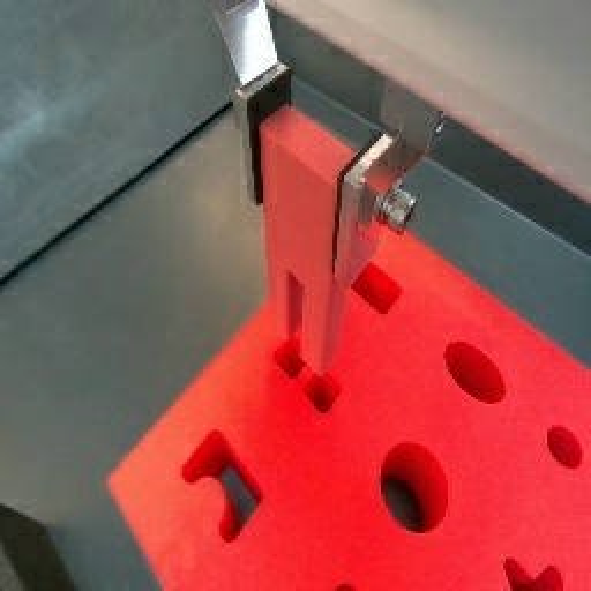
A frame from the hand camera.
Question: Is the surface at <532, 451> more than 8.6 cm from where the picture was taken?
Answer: yes

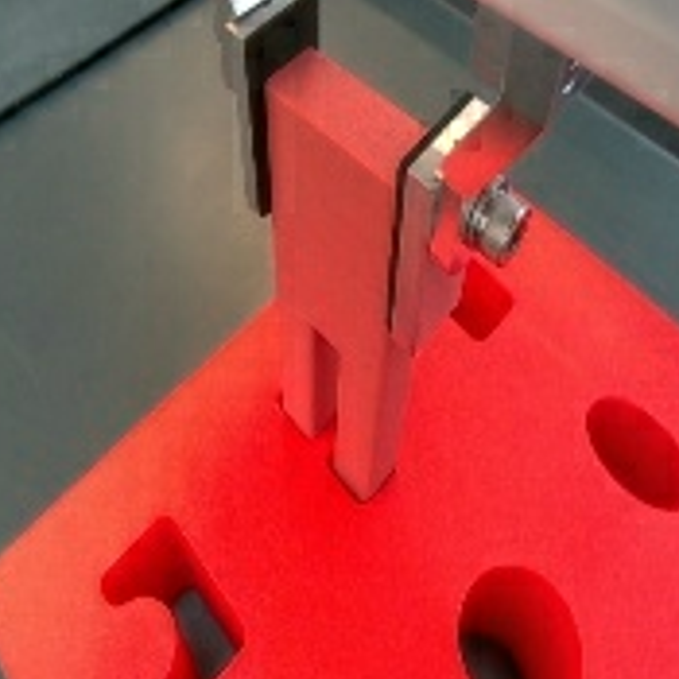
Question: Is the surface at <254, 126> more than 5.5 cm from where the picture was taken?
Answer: yes

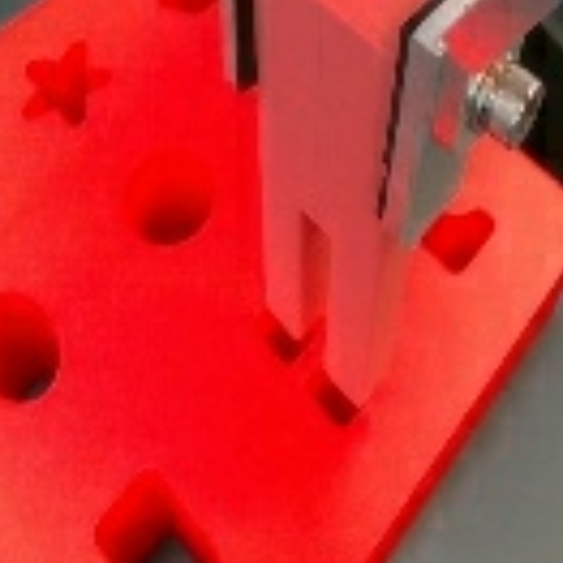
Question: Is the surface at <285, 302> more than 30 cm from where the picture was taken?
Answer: no

